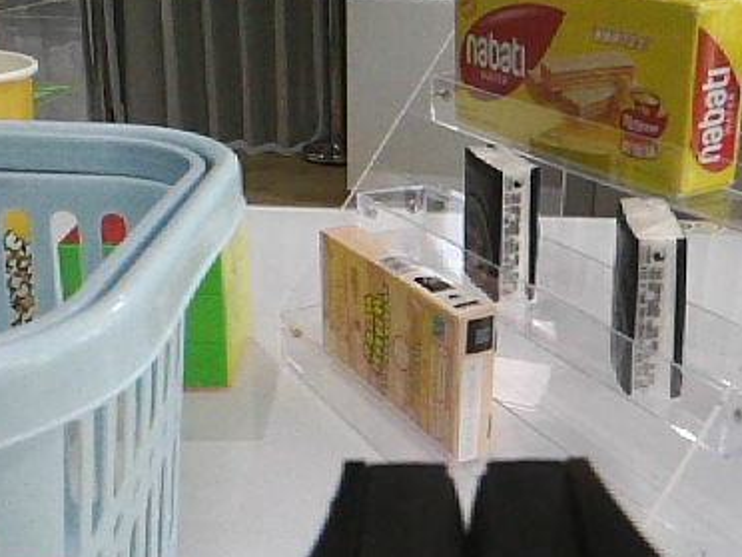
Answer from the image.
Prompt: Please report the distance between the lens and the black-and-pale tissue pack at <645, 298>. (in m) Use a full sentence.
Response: The estimated depth of the black-and-pale tissue pack at <645, 298> from the camera is 0.409 m.

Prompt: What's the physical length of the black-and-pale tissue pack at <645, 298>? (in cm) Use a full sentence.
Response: At full length, the black-and-pale tissue pack at <645, 298> measures close to 8.2 cm.

